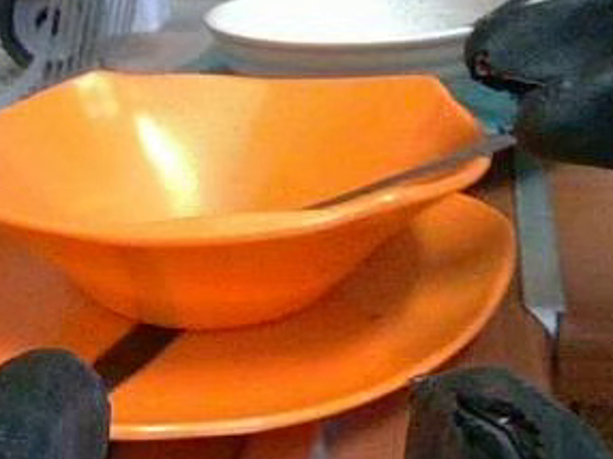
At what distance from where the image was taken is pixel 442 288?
30.5cm

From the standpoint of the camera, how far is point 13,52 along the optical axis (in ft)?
1.841

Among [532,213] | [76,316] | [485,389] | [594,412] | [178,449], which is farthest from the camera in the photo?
[532,213]

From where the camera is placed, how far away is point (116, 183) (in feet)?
1.163

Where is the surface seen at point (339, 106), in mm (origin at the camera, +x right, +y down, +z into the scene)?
(13, -49, 367)

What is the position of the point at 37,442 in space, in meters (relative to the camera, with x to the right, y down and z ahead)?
(-0.024, 0.019, 0.074)

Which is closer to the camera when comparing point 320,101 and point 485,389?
point 485,389

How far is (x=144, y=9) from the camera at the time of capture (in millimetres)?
684

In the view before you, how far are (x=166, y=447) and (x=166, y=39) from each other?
0.508 m

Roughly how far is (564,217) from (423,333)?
0.148m

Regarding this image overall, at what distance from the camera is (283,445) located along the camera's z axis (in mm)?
242

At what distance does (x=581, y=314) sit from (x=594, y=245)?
0.183 ft

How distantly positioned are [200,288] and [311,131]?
5.10 inches

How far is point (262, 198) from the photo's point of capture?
361mm

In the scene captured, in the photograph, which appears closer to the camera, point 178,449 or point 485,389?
point 485,389

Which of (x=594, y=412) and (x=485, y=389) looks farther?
(x=594, y=412)

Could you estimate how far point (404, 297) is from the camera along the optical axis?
0.999 feet

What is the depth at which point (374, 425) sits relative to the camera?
257 millimetres

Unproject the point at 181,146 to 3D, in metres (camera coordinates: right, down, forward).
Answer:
(-0.054, -0.034, 0.370)

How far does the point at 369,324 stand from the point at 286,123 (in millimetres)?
115

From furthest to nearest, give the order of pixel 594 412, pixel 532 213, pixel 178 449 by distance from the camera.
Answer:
pixel 532 213
pixel 594 412
pixel 178 449

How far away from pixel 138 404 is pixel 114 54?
0.478 meters

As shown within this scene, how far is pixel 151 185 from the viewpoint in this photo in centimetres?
36.0
